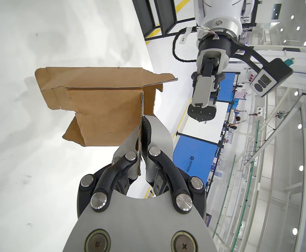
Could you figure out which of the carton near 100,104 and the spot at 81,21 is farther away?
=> the spot at 81,21
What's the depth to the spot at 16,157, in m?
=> 0.229 meters
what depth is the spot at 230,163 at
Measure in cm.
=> 359.6 centimeters
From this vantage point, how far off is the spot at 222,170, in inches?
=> 142.7 inches
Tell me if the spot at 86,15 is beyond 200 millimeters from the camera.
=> yes
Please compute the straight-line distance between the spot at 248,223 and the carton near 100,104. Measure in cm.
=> 492.0 centimeters
